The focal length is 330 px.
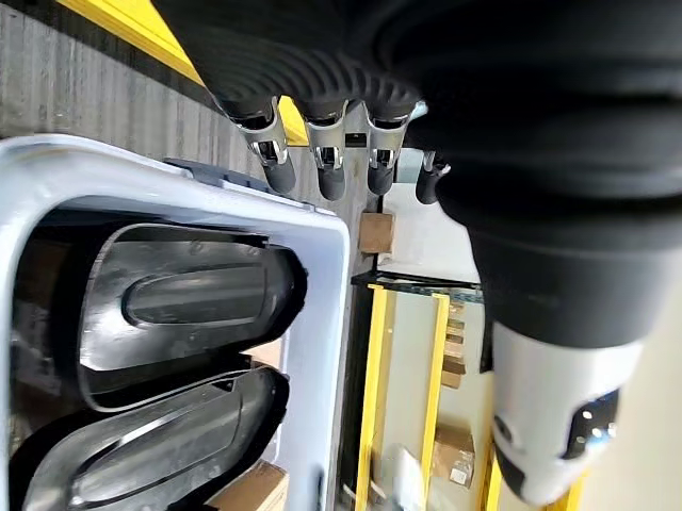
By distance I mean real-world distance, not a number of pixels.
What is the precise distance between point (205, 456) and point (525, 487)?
1.168ft

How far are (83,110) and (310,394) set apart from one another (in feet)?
1.802

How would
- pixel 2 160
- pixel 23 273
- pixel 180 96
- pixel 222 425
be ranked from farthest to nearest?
pixel 180 96 > pixel 222 425 > pixel 23 273 > pixel 2 160

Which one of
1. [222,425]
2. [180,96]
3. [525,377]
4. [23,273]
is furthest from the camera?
[180,96]

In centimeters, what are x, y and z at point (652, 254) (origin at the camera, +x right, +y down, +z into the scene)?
(4.4, -0.3, 4.8)

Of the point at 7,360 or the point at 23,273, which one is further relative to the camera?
the point at 23,273

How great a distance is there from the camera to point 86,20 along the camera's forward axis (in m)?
0.496

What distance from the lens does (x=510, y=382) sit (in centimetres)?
6.9

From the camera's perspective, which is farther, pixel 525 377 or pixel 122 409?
pixel 122 409

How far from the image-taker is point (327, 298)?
0.468 meters

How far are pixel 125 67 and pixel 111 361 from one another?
0.558m

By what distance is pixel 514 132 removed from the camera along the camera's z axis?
0.160 ft

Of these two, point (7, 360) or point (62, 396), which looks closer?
point (7, 360)

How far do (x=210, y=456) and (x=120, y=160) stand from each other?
313mm

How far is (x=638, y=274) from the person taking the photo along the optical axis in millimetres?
50

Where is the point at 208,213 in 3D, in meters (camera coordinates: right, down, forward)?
(-0.093, -0.041, 0.223)

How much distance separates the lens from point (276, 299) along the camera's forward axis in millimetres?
407

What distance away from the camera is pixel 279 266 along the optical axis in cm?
40.6

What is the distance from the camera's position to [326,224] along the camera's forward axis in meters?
0.401

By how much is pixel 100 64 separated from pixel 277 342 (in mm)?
520

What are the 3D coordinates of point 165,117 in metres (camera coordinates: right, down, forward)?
(-0.346, -0.299, 0.636)

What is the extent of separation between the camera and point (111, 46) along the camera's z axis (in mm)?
533

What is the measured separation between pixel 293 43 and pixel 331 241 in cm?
38.2
